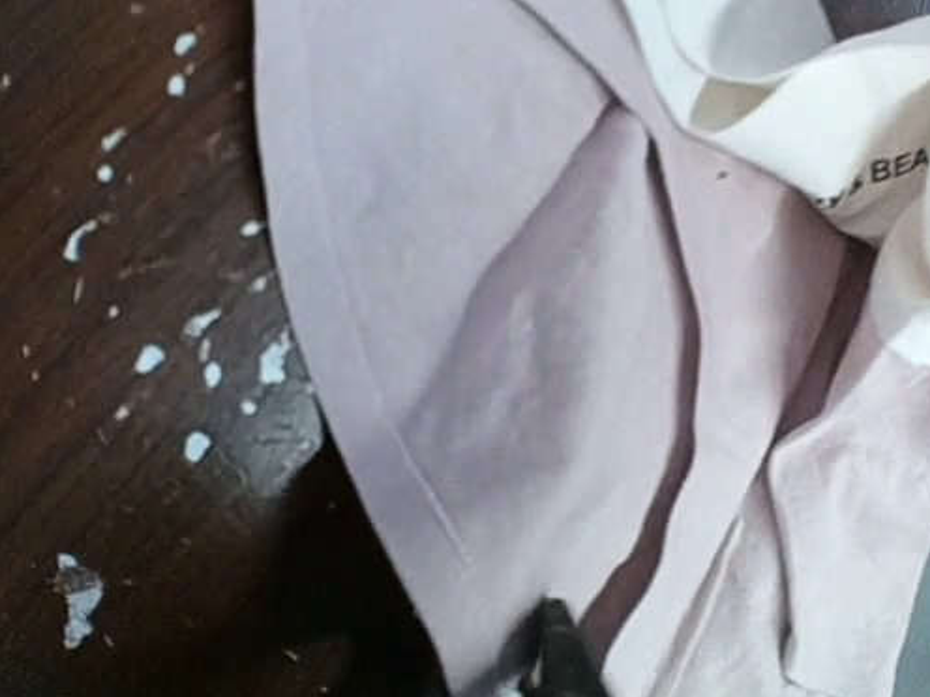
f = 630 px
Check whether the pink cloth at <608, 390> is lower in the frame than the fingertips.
No.
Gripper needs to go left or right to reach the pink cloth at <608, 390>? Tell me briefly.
Relative to the gripper, the pink cloth at <608, 390> is on the right.
